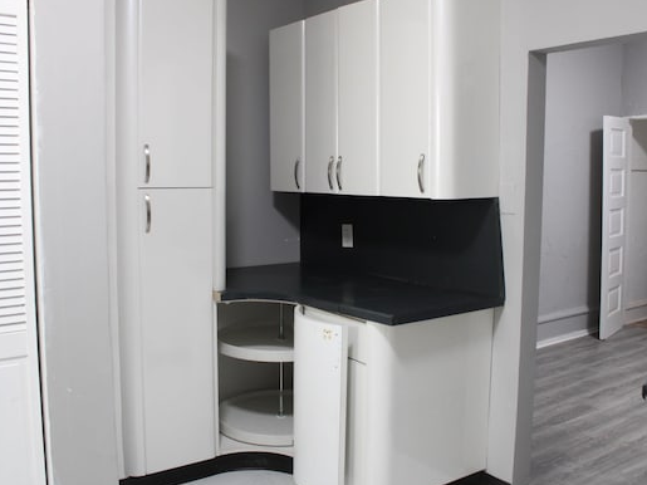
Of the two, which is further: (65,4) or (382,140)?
(382,140)

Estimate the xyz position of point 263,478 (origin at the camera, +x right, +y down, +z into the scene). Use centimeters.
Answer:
(-28, 108, 302)

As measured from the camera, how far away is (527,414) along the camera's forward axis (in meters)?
2.80

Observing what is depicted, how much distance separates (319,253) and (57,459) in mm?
1764

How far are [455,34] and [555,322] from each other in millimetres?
3328

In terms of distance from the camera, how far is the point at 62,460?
2396 millimetres

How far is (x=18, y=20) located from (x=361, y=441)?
193 cm

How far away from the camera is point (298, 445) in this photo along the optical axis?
8.88ft

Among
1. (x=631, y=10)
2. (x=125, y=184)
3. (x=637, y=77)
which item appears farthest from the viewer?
(x=637, y=77)

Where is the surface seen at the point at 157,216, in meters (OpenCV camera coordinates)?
(-0.69, -0.11, 2.76)

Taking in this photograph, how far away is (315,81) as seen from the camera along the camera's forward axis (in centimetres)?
312

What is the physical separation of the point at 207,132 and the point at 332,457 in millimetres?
1435

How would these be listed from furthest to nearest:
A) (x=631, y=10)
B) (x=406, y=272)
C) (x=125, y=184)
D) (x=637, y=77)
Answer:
(x=637, y=77) > (x=406, y=272) > (x=125, y=184) > (x=631, y=10)

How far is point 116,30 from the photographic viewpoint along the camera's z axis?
261 cm

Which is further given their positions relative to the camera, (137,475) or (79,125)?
(137,475)

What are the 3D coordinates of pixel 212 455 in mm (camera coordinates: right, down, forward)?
(-504, 971, 3018)

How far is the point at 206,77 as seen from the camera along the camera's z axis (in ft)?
9.25

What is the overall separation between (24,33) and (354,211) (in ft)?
5.88

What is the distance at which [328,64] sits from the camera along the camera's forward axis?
304 cm

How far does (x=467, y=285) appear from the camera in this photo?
113 inches

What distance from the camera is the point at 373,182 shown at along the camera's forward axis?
2833 mm

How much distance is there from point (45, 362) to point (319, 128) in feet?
5.14
